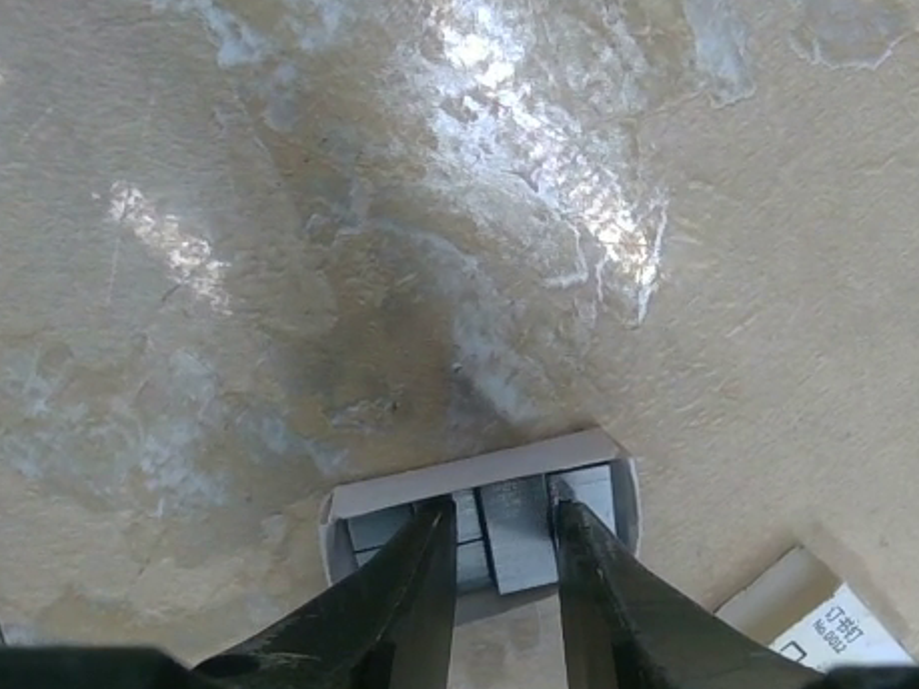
[request] Tell me the gap between the fingertips and the little open white tray at (475,483).
[reply] 0.8 cm.
[request] nearest to the jaws — the staples at (511,527) or the printed card sleeve at (809,623)?
[reply] The staples.
